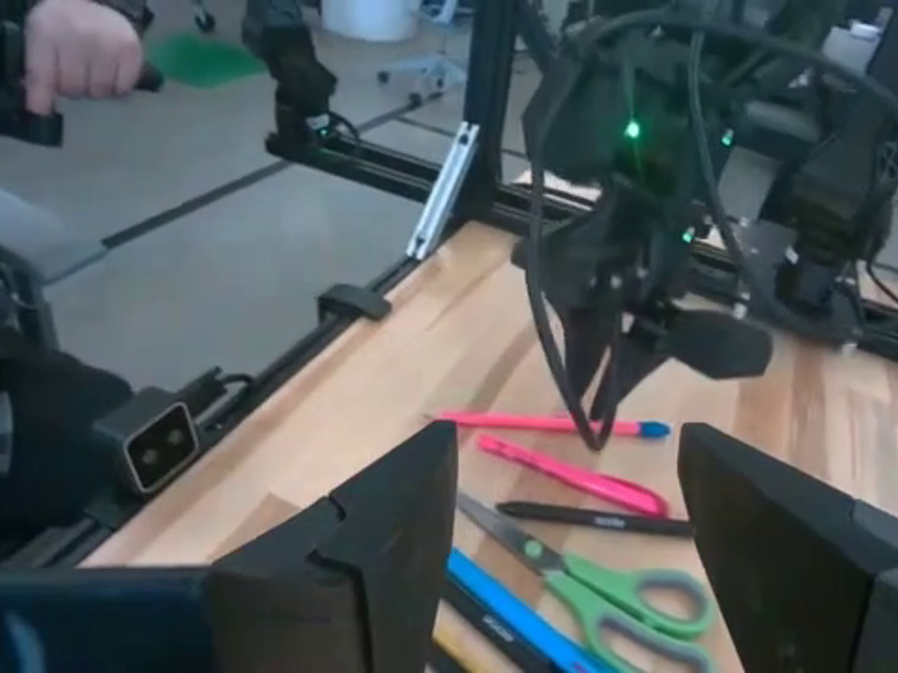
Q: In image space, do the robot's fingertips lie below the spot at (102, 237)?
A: Yes.
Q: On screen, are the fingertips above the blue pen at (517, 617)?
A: Yes.
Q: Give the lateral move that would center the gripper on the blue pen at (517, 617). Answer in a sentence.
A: To line the gripper up with the blue pen at (517, 617), it needs to move 8 millimeters left.
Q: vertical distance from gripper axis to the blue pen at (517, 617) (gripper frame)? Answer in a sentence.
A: In the gripper frame, the vertical correction needed to align with the blue pen at (517, 617) is 197 millimeters down.
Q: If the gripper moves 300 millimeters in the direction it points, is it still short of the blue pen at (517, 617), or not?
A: No
